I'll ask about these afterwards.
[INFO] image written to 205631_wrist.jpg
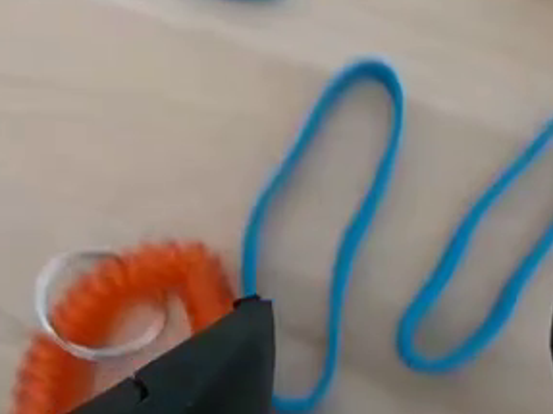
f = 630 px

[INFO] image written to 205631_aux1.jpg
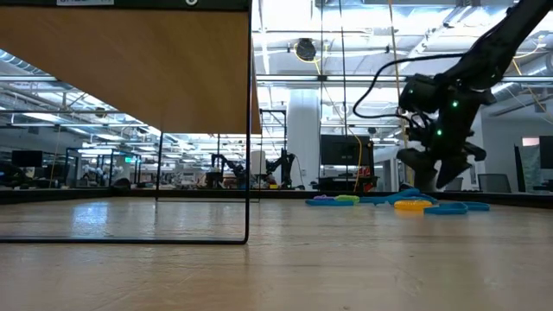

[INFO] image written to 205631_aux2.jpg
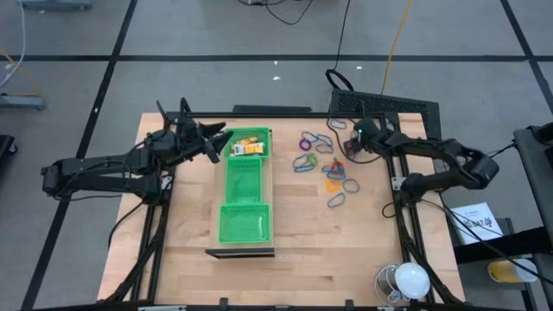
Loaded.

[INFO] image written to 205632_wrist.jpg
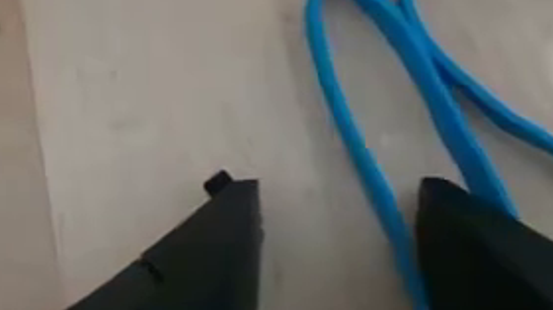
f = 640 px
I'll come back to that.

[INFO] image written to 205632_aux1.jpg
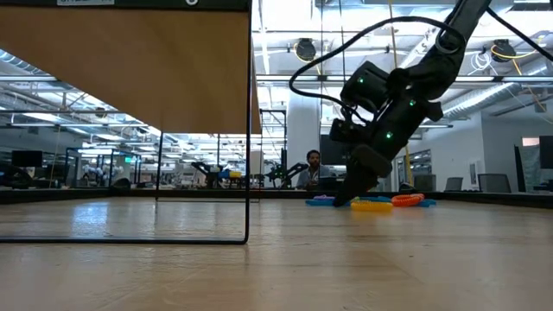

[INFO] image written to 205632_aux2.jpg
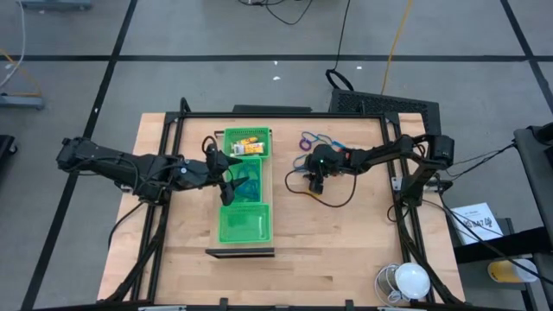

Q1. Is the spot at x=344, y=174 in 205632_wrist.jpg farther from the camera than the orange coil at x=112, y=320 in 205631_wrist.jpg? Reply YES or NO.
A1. NO

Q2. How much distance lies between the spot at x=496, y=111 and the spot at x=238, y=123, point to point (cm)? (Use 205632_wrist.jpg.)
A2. 4.2 cm

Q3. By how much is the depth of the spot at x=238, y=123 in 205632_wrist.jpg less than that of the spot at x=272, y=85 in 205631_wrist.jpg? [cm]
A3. 3.7 cm

